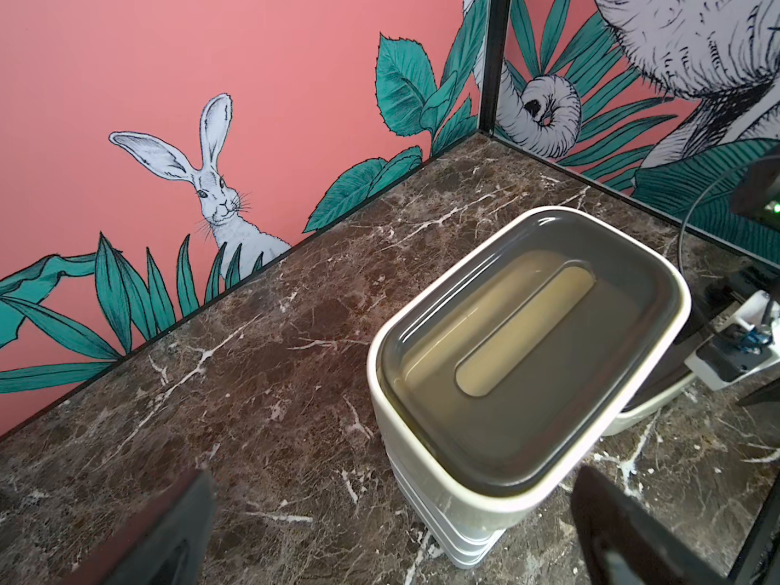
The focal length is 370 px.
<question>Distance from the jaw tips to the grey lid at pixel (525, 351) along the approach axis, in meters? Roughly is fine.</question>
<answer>0.11 meters ahead.</answer>
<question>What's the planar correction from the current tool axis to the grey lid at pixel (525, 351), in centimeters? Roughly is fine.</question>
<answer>It's 8 centimeters to the right and 4 centimeters down.</answer>
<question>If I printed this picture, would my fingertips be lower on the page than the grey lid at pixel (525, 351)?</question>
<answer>Yes.</answer>
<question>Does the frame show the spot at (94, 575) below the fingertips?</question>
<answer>Yes.</answer>
